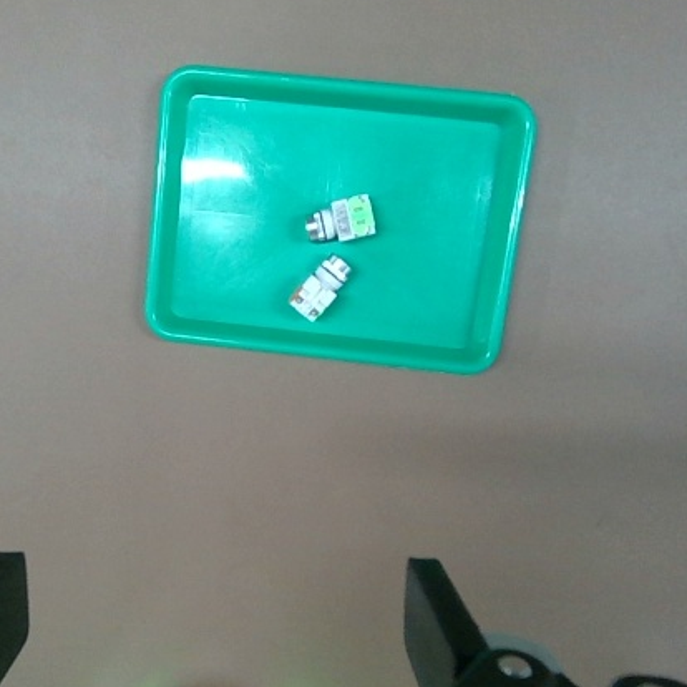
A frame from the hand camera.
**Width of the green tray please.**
About 337 mm

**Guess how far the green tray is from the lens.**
About 635 mm

